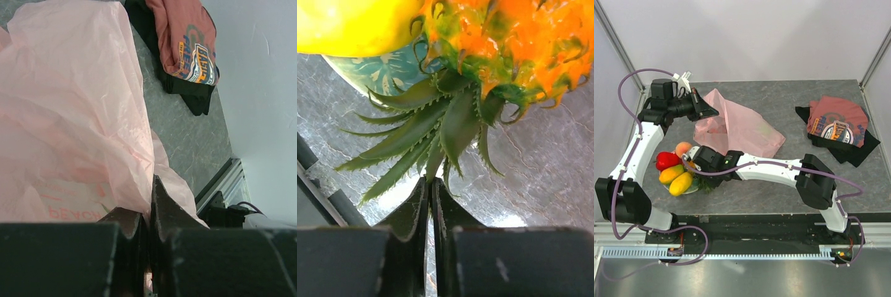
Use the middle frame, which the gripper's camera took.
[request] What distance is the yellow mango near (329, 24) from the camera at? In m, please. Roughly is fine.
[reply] approx. 0.12 m
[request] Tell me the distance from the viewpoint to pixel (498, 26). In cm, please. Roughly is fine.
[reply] approx. 9 cm
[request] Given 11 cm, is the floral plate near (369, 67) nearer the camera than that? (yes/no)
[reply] no
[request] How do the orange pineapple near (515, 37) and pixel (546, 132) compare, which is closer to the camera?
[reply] the orange pineapple near (515, 37)
